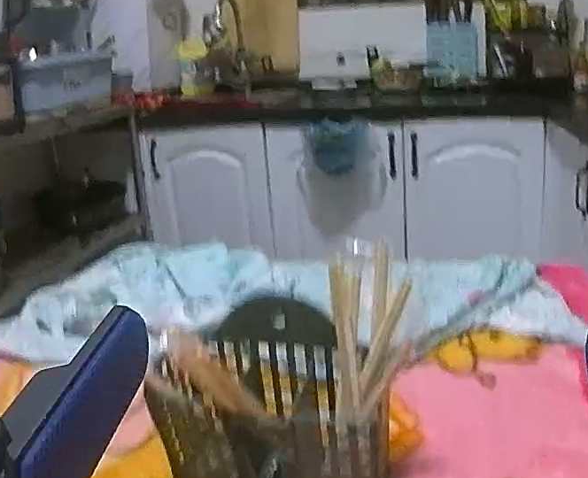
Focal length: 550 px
Operator: What's the 3D distance the spot at pixel column 223, row 164 to the spot at pixel column 30, row 304?
(A) 1.45m
(B) 2.08m
(C) 0.70m
(D) 1.01m
Robot: D
Operator: What's the range from the camera to the spot at pixel column 28, row 127?
(A) 5.32m
(B) 1.21m
(C) 2.54m
Robot: B
Operator: Pick the farther one: the spot at pixel column 223, row 164 or the spot at pixel column 130, row 288.
(A) the spot at pixel column 130, row 288
(B) the spot at pixel column 223, row 164
Robot: B
Operator: Tell me which of the spot at pixel column 30, row 304 and the spot at pixel column 145, row 170 is more distant from the lens.
(A) the spot at pixel column 145, row 170
(B) the spot at pixel column 30, row 304
Robot: A
Operator: depth of the spot at pixel column 214, row 148
(A) 0.39m
(B) 0.80m
(C) 1.65m
Robot: C
Operator: how far the spot at pixel column 145, row 170 from the spot at pixel column 28, row 127
(A) 0.55m
(B) 1.06m
(C) 0.28m
(D) 0.14m
Robot: A
Operator: How far does the spot at pixel column 201, row 141 lie from the point of view of this shot?
(A) 0.90m
(B) 0.27m
(C) 1.65m
(D) 0.49m
Robot: C
